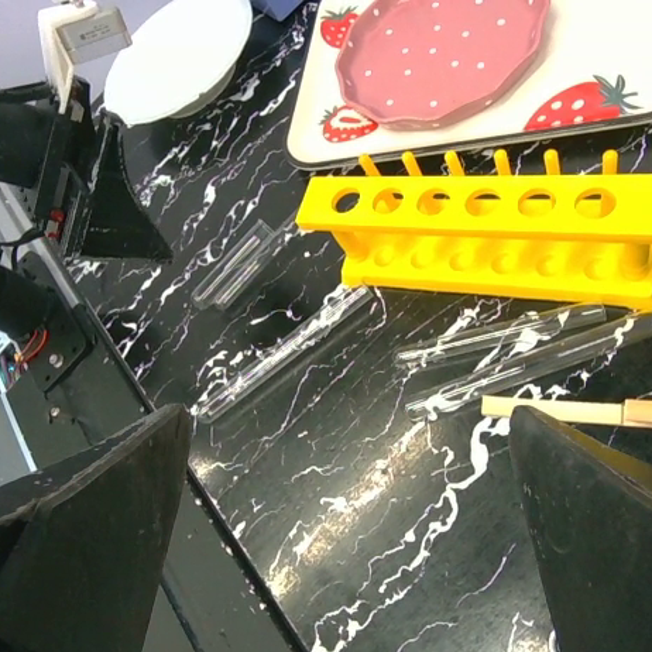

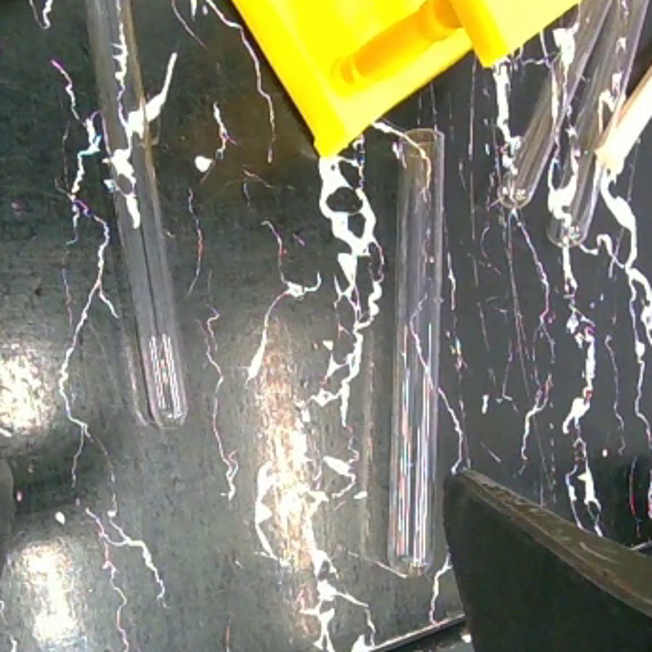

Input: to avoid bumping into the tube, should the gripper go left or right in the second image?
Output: right
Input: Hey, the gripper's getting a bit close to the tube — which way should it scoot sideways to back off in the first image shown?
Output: left
